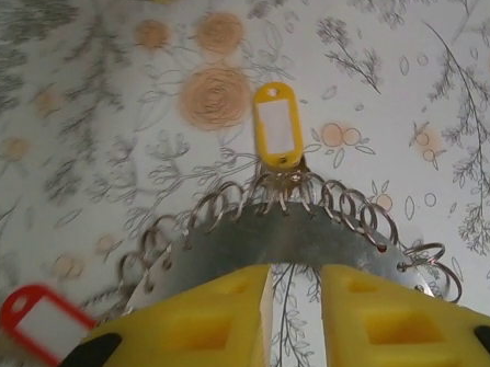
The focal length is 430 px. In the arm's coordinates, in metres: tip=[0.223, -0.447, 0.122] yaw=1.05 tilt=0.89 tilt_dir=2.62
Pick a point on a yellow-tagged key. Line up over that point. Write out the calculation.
Yellow-tagged key: at (277, 126)
Spot straight below the gripper: (297, 306)
Offset right in the image ~ -0.009 m
Offset up in the image ~ 0.087 m
Image right, in the arm's axes = (cos(yaw), sin(yaw)) = (cos(1.05), sin(1.05)) = (0.498, 0.867)
Image up, in the arm's axes = (-sin(yaw), cos(yaw)) = (-0.867, 0.498)
Move = offset right * image right + offset up * image up = -0.009 * (0.498, 0.867) + 0.087 * (-0.867, 0.498) = (-0.080, 0.036) m
Target = tip + move = (0.223, -0.447) + (-0.080, 0.036) = (0.143, -0.411) m
Length of the move = sqrt((-0.080)**2 + 0.036**2) = 0.088 m
Lined up already (within 0.02 m)? 0.088 >= 0.02, so no
